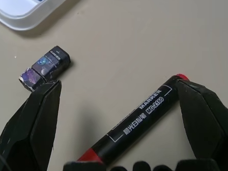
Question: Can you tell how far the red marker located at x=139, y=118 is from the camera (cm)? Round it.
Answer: 15 cm

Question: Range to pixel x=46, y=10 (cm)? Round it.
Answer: 19 cm

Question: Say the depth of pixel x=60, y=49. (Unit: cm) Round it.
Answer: 17 cm

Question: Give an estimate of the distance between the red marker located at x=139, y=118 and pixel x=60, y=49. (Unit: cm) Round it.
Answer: 9 cm

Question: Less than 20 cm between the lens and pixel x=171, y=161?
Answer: Yep

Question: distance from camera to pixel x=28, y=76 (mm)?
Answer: 155 mm

